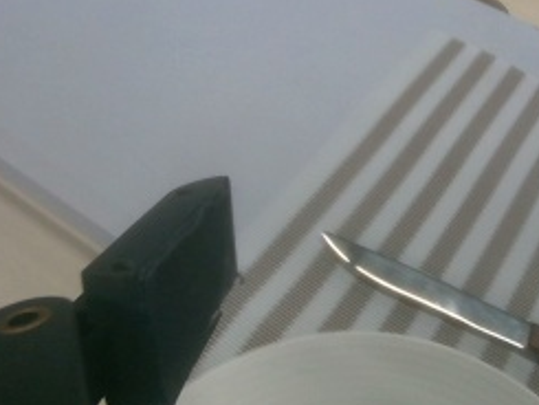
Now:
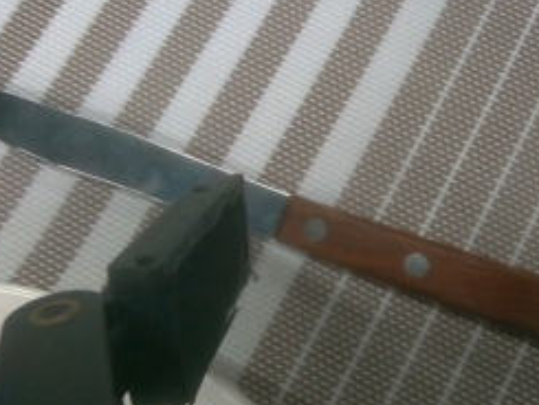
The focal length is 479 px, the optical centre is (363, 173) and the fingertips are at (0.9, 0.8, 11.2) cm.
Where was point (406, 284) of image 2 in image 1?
out of view
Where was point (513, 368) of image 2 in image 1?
out of view
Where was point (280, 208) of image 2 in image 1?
[526, 329]
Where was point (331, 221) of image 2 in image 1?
out of view
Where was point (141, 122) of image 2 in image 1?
[435, 269]
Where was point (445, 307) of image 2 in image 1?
out of view
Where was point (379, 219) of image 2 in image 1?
out of view
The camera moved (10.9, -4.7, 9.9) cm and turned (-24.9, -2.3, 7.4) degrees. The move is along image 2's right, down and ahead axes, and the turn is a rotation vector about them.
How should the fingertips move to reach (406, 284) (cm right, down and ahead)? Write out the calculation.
Match in image 1: out of view, so can't triangulate
Depth: about 12.2 cm
Right of the camera = (x - centre x) * depth / focal length = (406 - 363) * 12.2 / 479 = 1.1 cm
Down from the camera = (y - centre y) * depth / focal length = (284 - 173) * 12.2 / 479 = 2.8 cm
Offset = (right, down, depth) - fingertips = (1.1, 2.8, 12.2) - (0.9, 0.8, 11.2) = (0.2, 2.0, 1.0) cm
Between the fingers? no
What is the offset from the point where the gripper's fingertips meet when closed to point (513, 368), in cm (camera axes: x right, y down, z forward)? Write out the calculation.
Match in image 1: out of view, so can't triangulate
Depth: about 12.7 cm
Right of the camera = (x - centre x) * depth / focal length = (513 - 363) * 12.7 / 479 = 4.0 cm
Down from the camera = (y - centre y) * depth / focal length = (368 - 173) * 12.7 / 479 = 5.2 cm
Offset = (right, down, depth) - fingertips = (4.0, 5.2, 12.7) - (0.9, 0.8, 11.2) = (3.1, 4.4, 1.5) cm
Between the fingers? no
